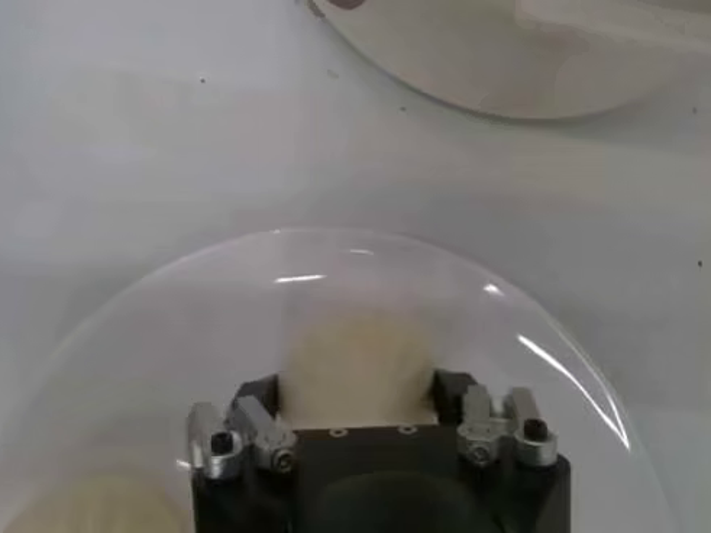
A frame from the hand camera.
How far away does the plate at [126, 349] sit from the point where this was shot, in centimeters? Approximately 21.7 cm
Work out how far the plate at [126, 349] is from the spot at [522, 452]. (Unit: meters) Approximately 0.172 m
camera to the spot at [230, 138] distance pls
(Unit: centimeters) Approximately 25.5 cm
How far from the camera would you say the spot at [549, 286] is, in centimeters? Approximately 26.1 cm
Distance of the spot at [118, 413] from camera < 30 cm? Yes
